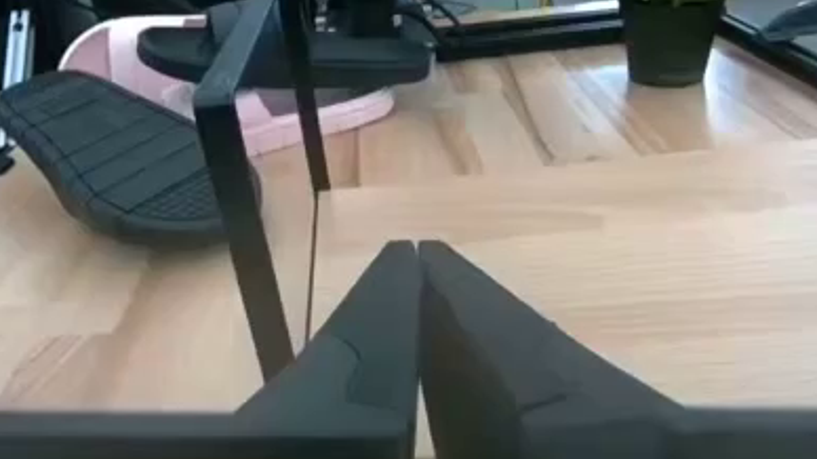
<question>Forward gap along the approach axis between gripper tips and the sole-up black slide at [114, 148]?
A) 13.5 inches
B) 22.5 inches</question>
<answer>A)</answer>
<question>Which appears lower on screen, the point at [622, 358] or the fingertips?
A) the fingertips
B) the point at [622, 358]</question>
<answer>B)</answer>
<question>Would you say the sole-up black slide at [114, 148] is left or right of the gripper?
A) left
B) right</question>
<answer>A)</answer>
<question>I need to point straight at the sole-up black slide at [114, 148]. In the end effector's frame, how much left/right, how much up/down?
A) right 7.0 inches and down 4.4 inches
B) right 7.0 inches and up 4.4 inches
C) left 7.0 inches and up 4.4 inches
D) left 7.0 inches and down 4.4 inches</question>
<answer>D)</answer>
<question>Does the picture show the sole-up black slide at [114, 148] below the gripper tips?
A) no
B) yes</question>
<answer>A)</answer>
